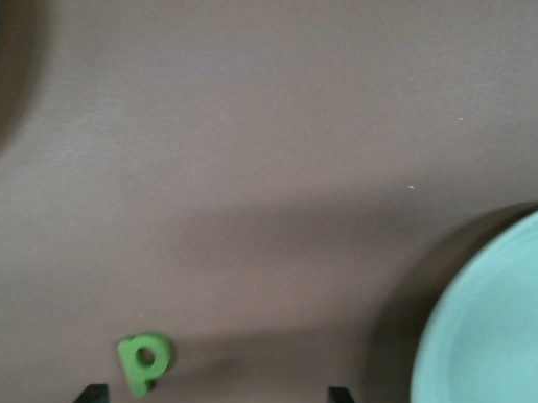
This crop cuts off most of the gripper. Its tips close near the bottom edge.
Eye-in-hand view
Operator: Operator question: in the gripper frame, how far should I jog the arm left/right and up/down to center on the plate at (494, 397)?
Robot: 14.4 centimetres right, 2.4 centimetres down
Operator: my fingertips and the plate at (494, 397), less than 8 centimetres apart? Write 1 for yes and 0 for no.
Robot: 0
